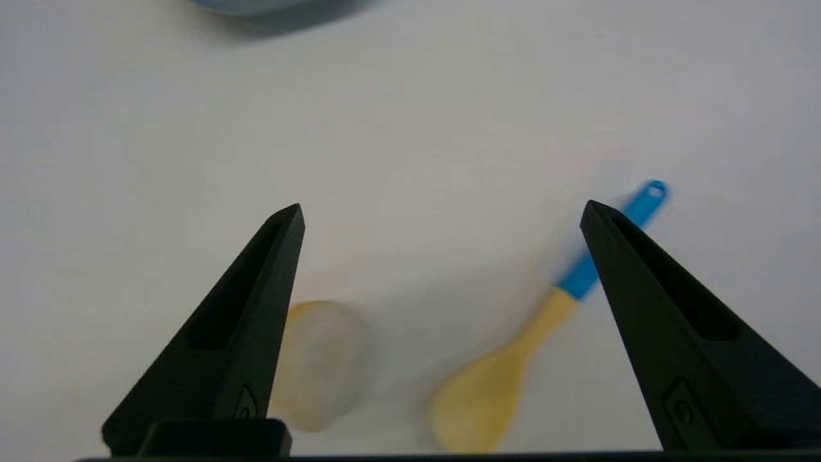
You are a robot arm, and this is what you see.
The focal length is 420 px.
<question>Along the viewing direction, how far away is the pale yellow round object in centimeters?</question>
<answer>18.9cm</answer>
